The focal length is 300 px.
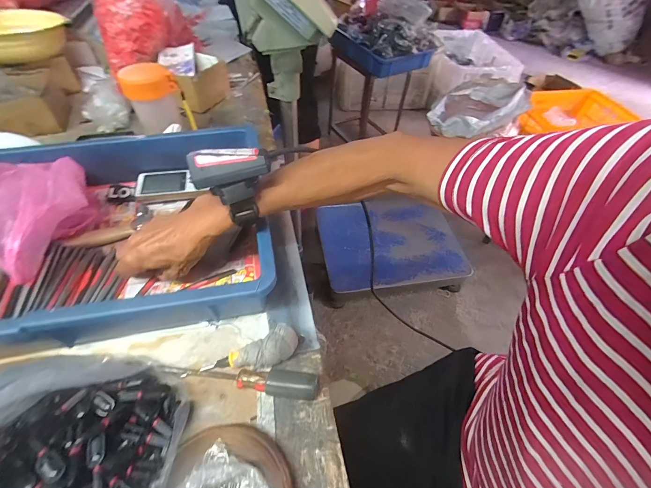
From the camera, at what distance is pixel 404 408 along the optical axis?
394mm

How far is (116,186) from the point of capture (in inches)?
17.83

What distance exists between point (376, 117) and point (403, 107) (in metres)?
0.172

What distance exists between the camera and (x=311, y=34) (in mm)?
475

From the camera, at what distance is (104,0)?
0.545 metres

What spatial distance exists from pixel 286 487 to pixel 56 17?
3.043ft

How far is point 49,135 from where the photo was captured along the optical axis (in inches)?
21.98

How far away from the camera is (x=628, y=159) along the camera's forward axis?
157 mm

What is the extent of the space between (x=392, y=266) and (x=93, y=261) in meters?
0.842

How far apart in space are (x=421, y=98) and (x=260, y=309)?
191.4 centimetres

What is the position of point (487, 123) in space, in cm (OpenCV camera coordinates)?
(62.0, -46.2, 116.2)

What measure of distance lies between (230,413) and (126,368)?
0.351 ft

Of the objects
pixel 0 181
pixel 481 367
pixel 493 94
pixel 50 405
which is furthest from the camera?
pixel 493 94

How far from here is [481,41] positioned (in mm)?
1950

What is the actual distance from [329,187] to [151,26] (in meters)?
0.584

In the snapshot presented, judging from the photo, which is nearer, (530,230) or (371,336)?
(530,230)

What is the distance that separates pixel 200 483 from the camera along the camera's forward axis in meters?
0.232

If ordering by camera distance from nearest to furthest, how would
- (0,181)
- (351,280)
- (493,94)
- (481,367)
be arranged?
1. (0,181)
2. (481,367)
3. (351,280)
4. (493,94)

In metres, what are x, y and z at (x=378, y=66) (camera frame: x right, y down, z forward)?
(0.197, -0.659, 1.125)

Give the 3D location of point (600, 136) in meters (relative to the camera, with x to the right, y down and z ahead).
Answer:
(0.155, -0.060, 0.171)

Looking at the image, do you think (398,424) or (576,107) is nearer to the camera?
(398,424)

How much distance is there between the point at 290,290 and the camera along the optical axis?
0.359m

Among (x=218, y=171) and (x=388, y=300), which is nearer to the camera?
(x=218, y=171)
